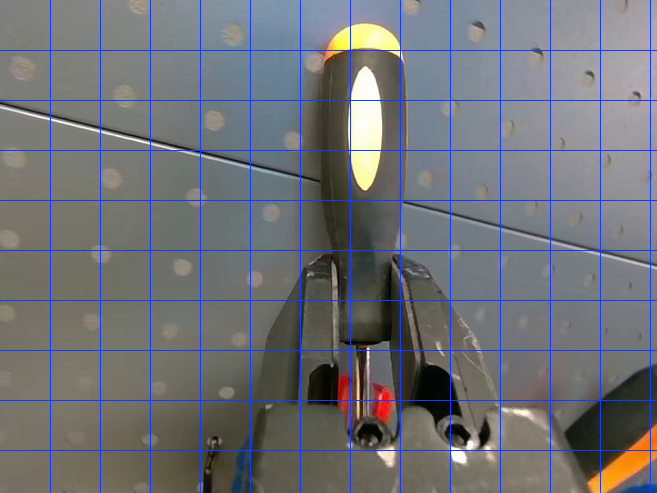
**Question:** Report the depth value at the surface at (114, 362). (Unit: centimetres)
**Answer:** 14.4

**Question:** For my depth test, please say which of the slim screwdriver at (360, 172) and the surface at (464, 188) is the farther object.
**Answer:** surface at (464, 188)

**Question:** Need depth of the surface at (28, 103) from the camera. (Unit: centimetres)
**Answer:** 11.1

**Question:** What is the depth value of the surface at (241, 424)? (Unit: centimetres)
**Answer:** 16.7

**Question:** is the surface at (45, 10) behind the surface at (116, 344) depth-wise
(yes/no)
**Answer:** no

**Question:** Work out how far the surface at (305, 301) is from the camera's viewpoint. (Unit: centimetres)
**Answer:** 9.8

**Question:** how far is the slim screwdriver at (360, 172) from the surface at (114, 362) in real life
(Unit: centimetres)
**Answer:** 10.8

